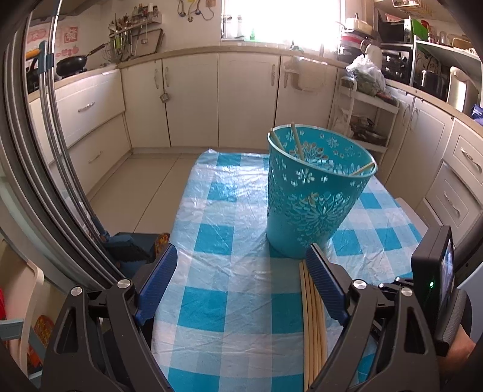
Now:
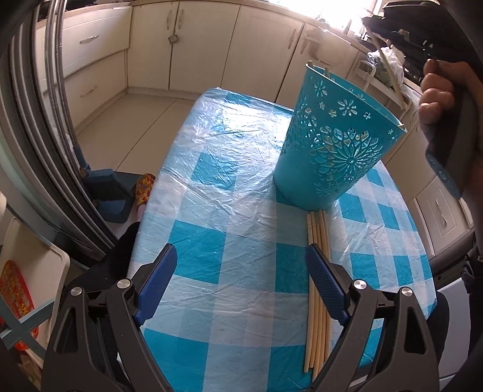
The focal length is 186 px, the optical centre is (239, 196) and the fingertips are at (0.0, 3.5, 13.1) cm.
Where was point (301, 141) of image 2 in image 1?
[277, 207]
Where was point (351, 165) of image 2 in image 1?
[323, 220]
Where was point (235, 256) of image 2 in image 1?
[236, 309]
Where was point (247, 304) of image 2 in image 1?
[248, 345]
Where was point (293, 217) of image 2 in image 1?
[286, 269]
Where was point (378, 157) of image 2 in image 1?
[349, 205]
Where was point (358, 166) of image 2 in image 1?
[331, 219]
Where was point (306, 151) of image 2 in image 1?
[283, 215]
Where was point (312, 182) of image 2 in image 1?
[296, 238]
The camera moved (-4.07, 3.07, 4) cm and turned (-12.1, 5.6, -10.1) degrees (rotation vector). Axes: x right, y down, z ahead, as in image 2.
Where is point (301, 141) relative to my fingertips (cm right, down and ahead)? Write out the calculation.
Match in image 1: (277, 207)
Lens distortion: too large to triangulate
Estimated depth ≈ 18.4 cm
Right of the camera ≈ 6.5 cm
Down from the camera ≈ -5.8 cm
Offset = (right, down, depth) - fingertips = (6.5, -5.8, 18.4) - (0.0, 3.5, 13.1) = (6.5, -9.3, 5.3) cm
Would closing now pinch that exact spot? no
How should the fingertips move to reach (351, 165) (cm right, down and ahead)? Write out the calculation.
Match in image 1: (323, 220)
Lens distortion: too large to triangulate
Estimated depth ≈ 16.2 cm
Right of the camera ≈ 11.3 cm
Down from the camera ≈ -3.1 cm
Offset = (right, down, depth) - fingertips = (11.3, -3.1, 16.2) - (0.0, 3.5, 13.1) = (11.3, -6.6, 3.1) cm
Would closing now pinch that exact spot? no
